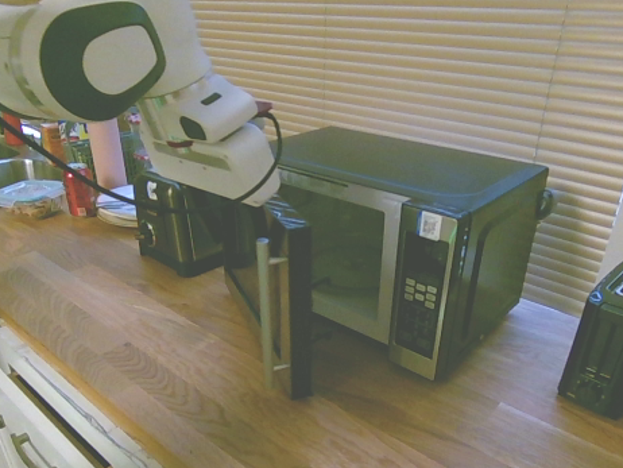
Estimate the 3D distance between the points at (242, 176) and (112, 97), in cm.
13.8
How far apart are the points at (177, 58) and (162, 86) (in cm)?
2.9
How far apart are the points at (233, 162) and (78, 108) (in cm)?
14.4
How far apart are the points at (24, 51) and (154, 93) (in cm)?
12.1
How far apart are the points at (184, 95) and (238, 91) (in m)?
0.052
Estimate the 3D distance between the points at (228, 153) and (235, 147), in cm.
0.8
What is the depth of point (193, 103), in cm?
51.3
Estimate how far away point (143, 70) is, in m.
0.451
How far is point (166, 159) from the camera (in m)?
0.628
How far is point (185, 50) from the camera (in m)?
0.497
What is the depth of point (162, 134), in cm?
54.2
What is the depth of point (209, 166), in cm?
57.0
